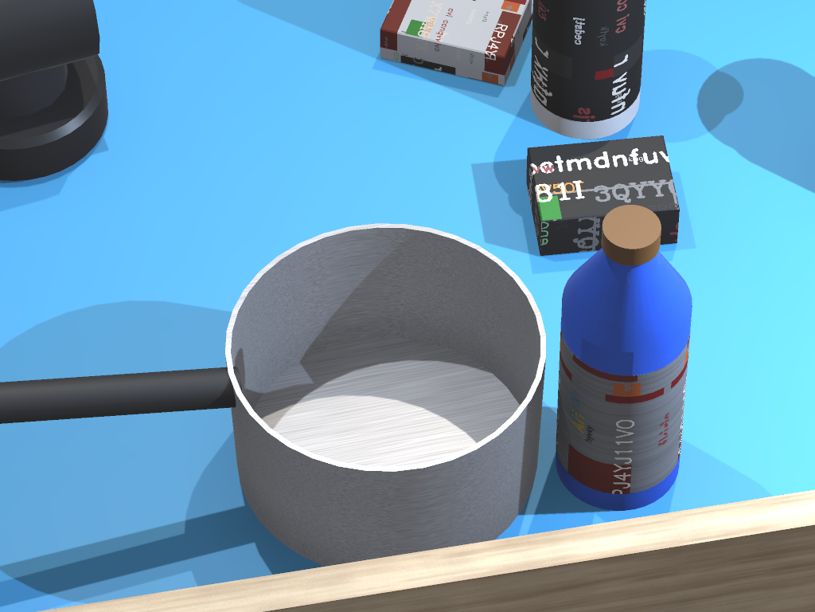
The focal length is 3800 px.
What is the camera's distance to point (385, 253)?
2078mm

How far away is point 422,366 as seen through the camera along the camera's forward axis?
211.8cm

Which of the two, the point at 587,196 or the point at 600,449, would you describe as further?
the point at 587,196

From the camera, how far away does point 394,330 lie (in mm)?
2126

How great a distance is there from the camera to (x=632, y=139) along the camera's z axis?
7.189 ft

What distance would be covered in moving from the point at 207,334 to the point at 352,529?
0.629 ft

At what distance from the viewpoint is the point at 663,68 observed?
2270 millimetres

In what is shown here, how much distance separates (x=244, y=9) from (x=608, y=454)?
17.11 inches

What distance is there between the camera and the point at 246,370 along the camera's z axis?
206.7 cm

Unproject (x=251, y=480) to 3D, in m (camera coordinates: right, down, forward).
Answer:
(-0.084, 0.093, 2.035)

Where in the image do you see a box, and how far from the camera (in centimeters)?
[596, 188], 216.7 centimeters

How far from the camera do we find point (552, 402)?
2.106 metres

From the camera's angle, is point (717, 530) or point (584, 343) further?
point (584, 343)

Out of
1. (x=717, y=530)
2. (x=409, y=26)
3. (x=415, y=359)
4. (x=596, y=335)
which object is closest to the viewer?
(x=717, y=530)

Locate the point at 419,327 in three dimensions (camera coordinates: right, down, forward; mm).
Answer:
(6, 12, 2121)

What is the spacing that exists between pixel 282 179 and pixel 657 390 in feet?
1.076

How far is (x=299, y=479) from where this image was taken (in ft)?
6.508

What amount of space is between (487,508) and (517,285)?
0.121 metres

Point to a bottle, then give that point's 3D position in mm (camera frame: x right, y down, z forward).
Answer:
(622, 367), at (111, 32, 1964)
